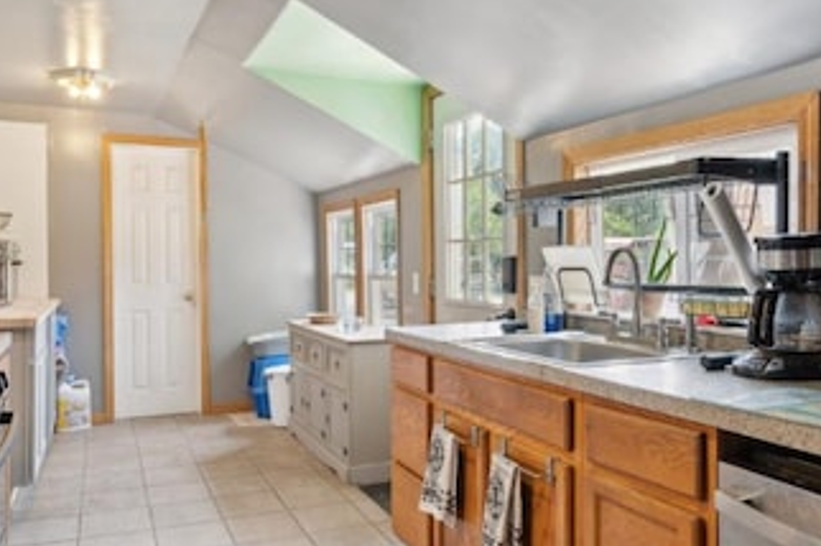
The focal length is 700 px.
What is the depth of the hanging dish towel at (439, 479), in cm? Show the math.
Edge pixels: (442, 424), (437, 520)
Actual size ≈ 30.7 cm
Apparent size = √((442 - 437)² + (520 - 424)²) = 96 px
Distance from the camera = focal length · actual size / apparent size = 700 · 30.7 / 96 = 223.9 cm
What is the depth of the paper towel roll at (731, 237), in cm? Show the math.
Edge pixels: (708, 185), (760, 288)
Actual size ≈ 31.1 cm
Apparent size = √((760 - 708)² + (288 - 185)²) = 115 px
Distance from the camera = focal length · actual size / apparent size = 700 · 31.1 / 115 = 189.3 cm
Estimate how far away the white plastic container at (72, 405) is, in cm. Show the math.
Edge pixels: (75, 377), (73, 430)
Actual size ≈ 35.5 cm
Apparent size = √((75 - 73)² + (430 - 377)²) = 53 px
Distance from the camera = focal length · actual size / apparent size = 700 · 35.5 / 53 = 468.9 cm
